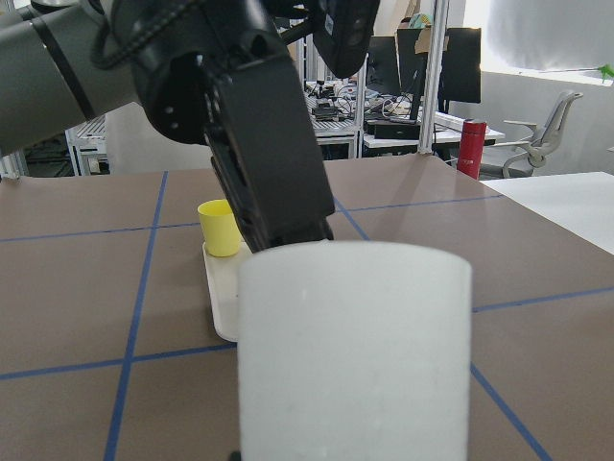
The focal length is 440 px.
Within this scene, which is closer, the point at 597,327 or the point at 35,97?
the point at 35,97

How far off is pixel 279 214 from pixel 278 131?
3.9 centimetres

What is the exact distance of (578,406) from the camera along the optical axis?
468 mm

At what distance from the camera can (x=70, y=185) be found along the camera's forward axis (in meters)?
1.132

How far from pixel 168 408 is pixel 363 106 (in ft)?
5.535

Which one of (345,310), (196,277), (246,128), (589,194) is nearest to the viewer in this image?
(345,310)

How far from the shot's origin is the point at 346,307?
11.0 centimetres

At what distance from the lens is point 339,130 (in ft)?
6.528

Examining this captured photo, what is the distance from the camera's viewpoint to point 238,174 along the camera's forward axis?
0.230m

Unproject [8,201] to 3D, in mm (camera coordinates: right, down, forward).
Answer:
(-700, -65, 1032)

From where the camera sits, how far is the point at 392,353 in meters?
0.111

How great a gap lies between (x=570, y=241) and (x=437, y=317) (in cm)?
84.8

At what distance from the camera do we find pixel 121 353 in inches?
21.53

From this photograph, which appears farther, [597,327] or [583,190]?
[583,190]

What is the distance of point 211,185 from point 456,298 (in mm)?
1061

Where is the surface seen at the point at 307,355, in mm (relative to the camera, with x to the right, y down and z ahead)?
(0, 32, 112)

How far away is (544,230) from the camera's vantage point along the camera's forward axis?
0.880 m

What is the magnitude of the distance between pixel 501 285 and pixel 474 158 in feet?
2.237

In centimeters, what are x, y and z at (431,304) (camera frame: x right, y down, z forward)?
(3.2, 2.0, 11.4)

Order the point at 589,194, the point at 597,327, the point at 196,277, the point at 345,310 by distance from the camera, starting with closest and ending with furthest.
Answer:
the point at 345,310, the point at 597,327, the point at 196,277, the point at 589,194

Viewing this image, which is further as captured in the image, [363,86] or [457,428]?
[363,86]

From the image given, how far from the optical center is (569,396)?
48.1cm

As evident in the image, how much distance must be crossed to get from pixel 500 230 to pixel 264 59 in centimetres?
79.3
